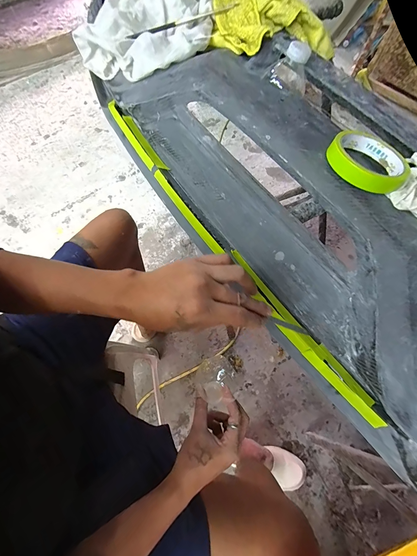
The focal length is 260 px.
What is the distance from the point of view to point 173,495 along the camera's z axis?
35.1 cm

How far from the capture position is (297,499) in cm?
84.9

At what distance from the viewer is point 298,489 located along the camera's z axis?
2.849ft

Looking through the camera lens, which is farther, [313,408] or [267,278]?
[313,408]

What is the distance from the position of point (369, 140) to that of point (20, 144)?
1961 millimetres

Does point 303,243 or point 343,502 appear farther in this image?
point 343,502

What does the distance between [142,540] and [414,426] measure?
35.3 cm

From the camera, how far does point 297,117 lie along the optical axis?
347 millimetres

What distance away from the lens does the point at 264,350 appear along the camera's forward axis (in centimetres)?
104.1

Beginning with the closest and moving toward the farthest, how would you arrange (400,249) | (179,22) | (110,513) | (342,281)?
(400,249) → (342,281) → (110,513) → (179,22)

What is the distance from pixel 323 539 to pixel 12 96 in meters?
2.897

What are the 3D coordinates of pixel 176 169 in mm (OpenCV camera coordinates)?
(-55, -184, 436)

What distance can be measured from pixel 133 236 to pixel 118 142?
114.7 centimetres

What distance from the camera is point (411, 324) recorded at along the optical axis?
0.286 meters

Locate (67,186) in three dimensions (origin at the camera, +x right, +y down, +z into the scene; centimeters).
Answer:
(-77.1, -49.9, 137.8)

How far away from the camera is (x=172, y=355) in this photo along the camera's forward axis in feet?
3.336

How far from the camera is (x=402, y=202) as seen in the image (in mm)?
294

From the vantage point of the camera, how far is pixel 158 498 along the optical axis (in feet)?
1.152

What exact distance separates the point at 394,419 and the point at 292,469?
720 millimetres

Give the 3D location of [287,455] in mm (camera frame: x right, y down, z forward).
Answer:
(260, 590, 895)

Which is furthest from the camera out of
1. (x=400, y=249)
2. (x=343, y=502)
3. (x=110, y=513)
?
(x=343, y=502)

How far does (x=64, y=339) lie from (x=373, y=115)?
61.8 centimetres

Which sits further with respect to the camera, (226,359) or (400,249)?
(226,359)
